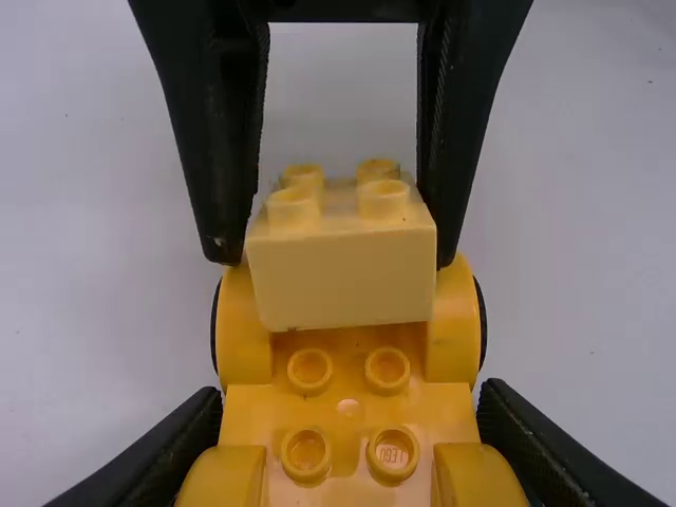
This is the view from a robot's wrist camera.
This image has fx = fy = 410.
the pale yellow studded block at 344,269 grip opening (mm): 34
